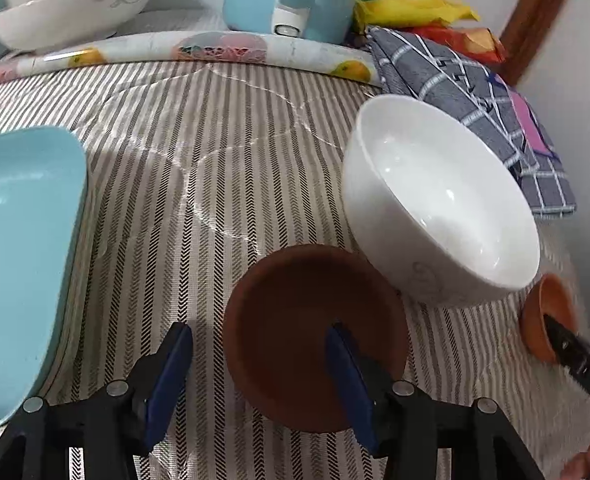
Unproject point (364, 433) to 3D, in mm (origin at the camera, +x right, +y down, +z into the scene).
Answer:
(20, 51, 68)

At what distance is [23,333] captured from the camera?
0.273 ft

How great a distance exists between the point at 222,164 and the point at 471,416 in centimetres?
16.7

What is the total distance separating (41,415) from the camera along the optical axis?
0.153 ft

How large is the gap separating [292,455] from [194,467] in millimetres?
40

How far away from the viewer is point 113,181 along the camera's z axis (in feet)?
0.47

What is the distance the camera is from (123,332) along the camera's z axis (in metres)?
0.11

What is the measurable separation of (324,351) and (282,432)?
3.8 cm

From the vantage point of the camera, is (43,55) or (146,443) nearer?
(146,443)

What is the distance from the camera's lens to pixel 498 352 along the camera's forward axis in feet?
0.51

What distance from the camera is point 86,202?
0.301 ft

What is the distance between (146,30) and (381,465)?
42.2cm

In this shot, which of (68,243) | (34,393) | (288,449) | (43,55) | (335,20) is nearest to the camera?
(34,393)

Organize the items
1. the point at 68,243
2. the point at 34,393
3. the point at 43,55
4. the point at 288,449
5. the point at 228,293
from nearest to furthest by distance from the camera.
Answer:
the point at 34,393
the point at 68,243
the point at 288,449
the point at 228,293
the point at 43,55

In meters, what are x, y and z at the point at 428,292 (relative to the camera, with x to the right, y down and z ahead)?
(0.056, 0.021, 0.115)

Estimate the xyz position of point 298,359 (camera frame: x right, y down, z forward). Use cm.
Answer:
(0.2, 4.7, 11.3)

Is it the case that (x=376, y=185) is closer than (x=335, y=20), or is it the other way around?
(x=376, y=185)

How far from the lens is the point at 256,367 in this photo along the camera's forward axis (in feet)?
0.32

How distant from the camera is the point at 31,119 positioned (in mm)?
150

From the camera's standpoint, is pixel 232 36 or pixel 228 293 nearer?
pixel 228 293

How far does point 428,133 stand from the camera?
16.5 cm

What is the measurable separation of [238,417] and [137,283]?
0.239 ft

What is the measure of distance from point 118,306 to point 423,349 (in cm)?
15.0
